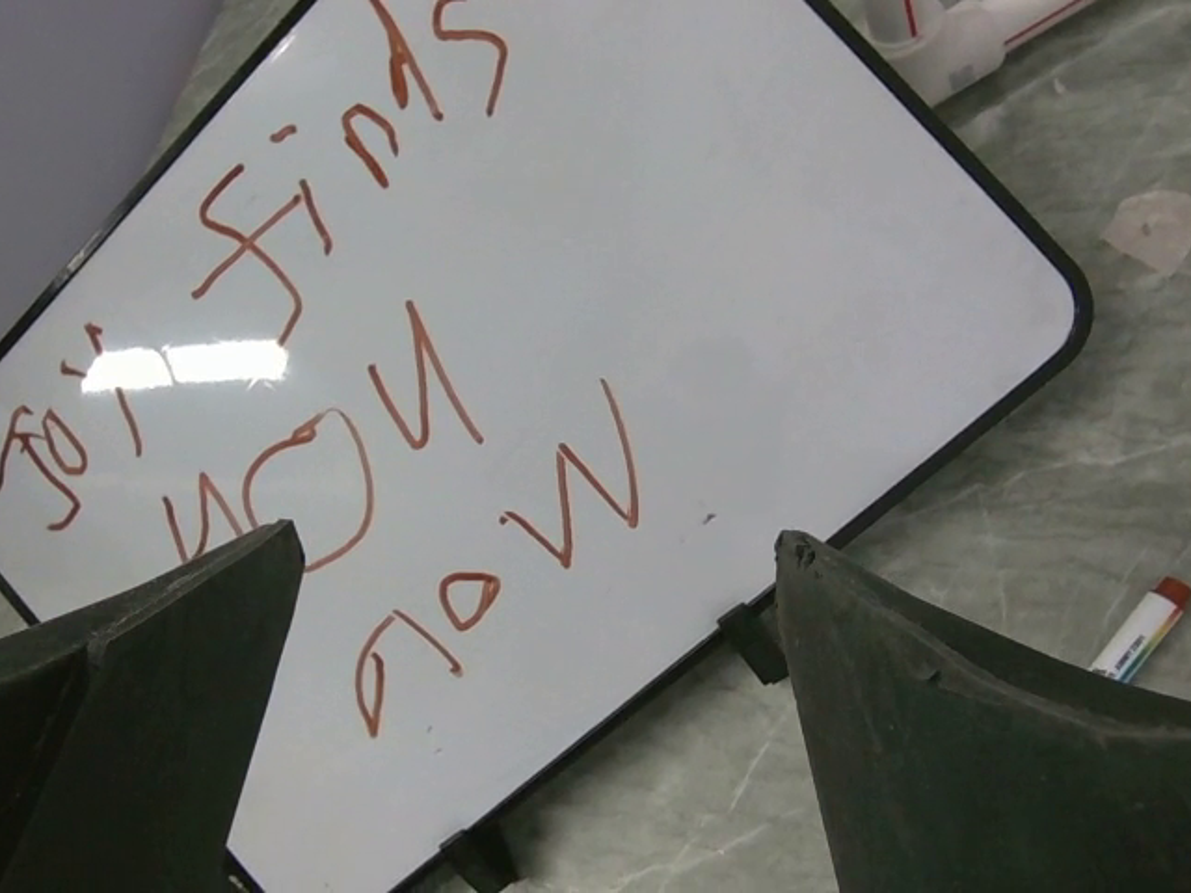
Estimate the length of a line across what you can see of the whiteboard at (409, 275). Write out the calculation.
Actual span ~ 29.0 cm
Edges: (242, 80), (713, 630)
Span in the image = sqrt((713 - 242)**2 + (630 - 80)**2) = 724 px
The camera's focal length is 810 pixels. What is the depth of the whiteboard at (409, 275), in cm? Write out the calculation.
Depth = focal length * actual span / span in the image = 810 * 29.0 / 724 = 32.4 cm
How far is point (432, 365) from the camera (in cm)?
32.2
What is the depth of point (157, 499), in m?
0.348
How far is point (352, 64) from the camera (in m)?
0.317
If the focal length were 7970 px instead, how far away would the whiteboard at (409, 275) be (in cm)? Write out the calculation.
Depth = focal length * actual span / span in the image = 7970 * 29.0 / 724 = 319.2 cm
